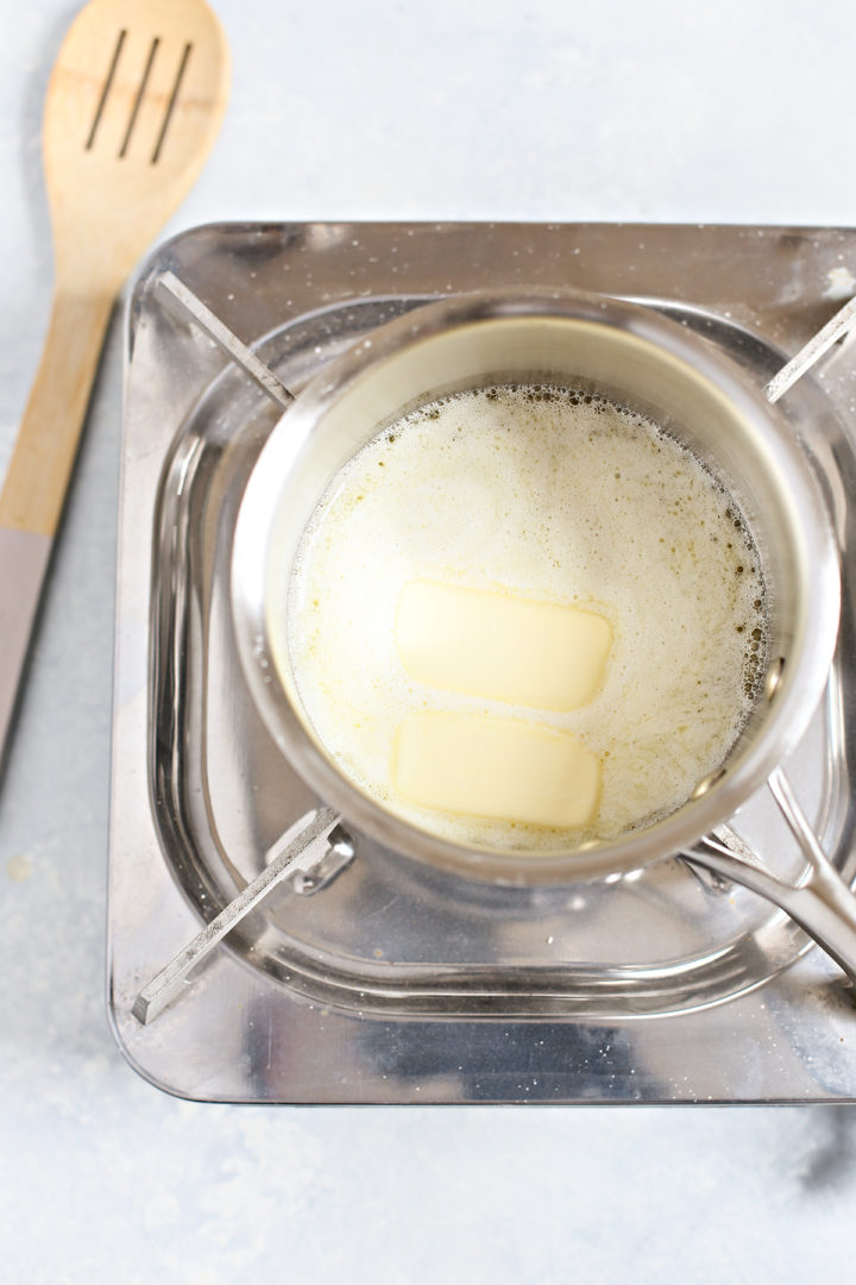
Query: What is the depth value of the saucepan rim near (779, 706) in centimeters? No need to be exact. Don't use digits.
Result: thirty-seven centimetres
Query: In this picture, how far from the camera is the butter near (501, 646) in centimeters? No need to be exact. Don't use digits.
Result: forty-two centimetres
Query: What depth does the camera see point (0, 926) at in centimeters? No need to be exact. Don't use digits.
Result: forty-nine centimetres
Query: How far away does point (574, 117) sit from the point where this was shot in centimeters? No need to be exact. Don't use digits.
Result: fifty-one centimetres
